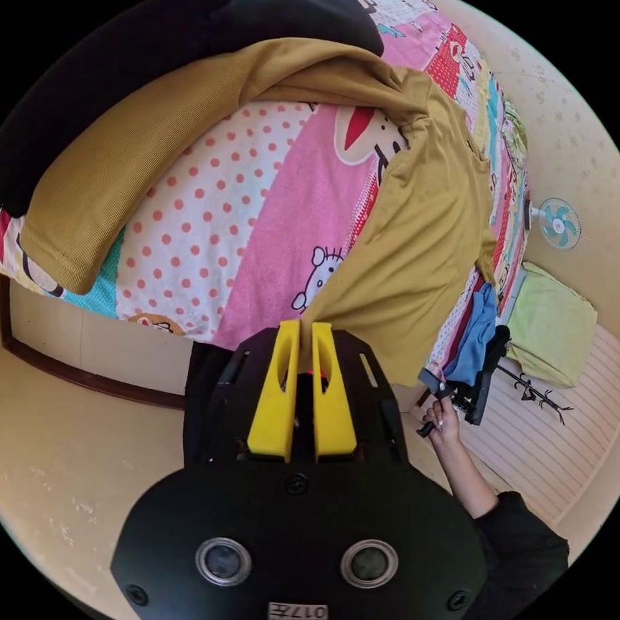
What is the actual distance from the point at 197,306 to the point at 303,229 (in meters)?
0.142

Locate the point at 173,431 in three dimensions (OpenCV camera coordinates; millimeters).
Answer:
(-622, 538, 682)

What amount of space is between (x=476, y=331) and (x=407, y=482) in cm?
76.6

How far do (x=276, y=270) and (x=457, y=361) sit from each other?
70.7 cm

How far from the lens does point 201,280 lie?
184 millimetres

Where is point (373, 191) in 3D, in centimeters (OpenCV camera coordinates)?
(8.8, -16.7, 25.0)

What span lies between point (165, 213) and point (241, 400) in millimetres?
179

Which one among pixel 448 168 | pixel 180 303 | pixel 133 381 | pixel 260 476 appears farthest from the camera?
pixel 133 381

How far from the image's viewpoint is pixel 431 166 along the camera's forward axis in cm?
24.8

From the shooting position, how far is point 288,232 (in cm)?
21.2

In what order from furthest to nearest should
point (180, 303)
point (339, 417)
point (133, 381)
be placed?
point (133, 381) → point (180, 303) → point (339, 417)

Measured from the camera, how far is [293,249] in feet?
0.725

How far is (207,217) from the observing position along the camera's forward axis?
0.166m

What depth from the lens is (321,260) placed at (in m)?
0.241

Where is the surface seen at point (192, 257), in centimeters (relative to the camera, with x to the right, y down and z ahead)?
(-11.2, -5.2, 17.2)

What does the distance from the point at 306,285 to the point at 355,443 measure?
199 millimetres

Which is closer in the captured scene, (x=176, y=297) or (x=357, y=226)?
(x=176, y=297)

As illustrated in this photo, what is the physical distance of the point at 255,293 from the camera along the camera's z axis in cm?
21.6

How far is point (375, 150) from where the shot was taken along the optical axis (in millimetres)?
232

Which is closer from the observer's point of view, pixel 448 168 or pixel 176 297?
pixel 176 297

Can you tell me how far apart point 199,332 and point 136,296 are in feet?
0.269

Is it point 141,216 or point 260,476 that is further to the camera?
point 141,216

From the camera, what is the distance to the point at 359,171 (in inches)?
9.16
